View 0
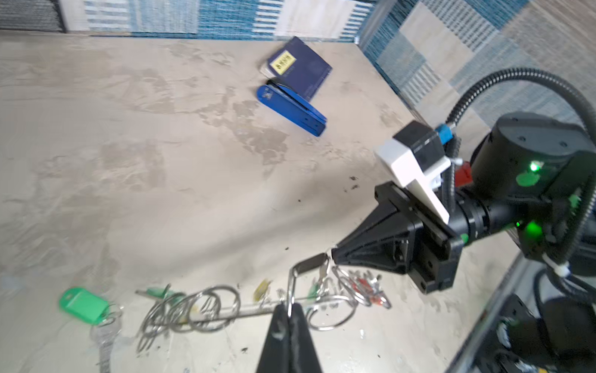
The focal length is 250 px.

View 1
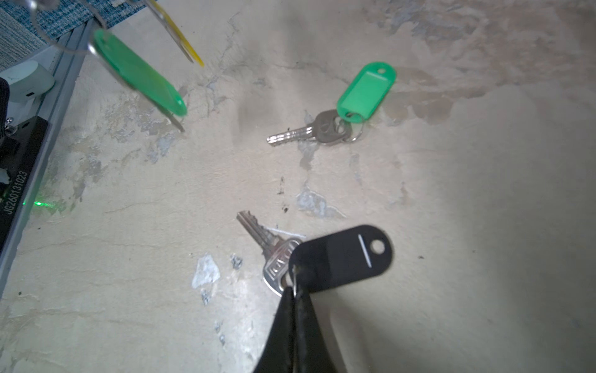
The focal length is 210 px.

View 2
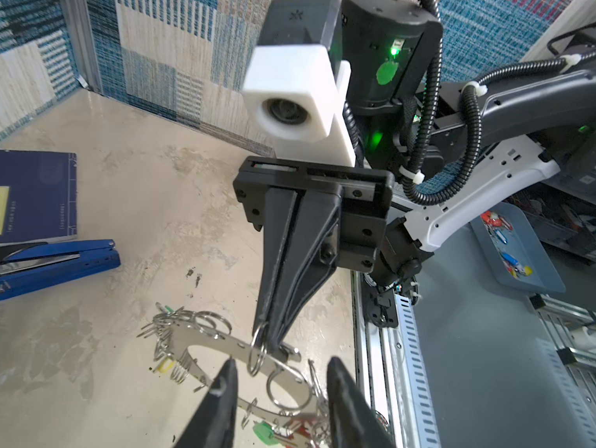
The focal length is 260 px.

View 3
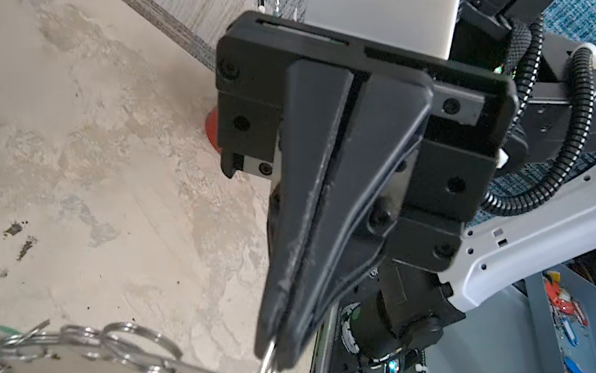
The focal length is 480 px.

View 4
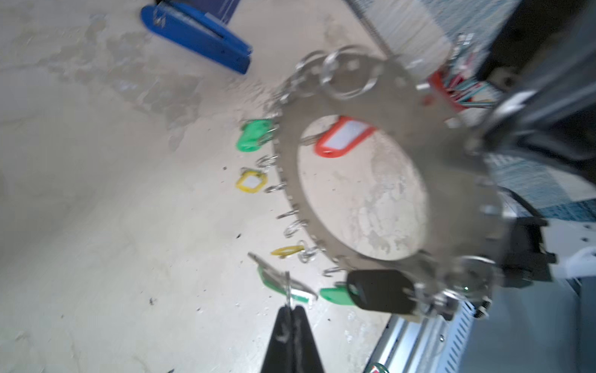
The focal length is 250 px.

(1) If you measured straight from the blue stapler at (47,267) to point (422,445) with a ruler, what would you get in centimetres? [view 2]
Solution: 59.6 cm
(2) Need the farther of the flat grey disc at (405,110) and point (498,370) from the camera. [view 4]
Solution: Point (498,370)
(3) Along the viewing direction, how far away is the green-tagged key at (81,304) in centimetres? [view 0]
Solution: 25.4 cm
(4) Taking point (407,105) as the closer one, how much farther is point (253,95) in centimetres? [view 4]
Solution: 29.7 cm
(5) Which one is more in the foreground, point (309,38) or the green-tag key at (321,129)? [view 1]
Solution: The green-tag key at (321,129)
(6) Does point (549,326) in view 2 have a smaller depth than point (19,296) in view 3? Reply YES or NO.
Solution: NO
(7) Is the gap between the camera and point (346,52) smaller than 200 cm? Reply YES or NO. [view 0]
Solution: YES
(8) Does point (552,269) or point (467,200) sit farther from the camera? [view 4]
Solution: Point (552,269)
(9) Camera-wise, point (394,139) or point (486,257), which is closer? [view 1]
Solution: Point (486,257)
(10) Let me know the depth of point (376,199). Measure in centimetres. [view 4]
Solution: 45.3 cm
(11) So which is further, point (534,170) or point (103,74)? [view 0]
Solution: Point (103,74)
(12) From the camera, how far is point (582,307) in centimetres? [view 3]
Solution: 92.7 cm
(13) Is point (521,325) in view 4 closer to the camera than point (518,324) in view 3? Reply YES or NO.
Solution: YES
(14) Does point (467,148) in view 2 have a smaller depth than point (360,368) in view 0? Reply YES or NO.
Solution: YES
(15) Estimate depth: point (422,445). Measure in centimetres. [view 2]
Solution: 42.3 cm
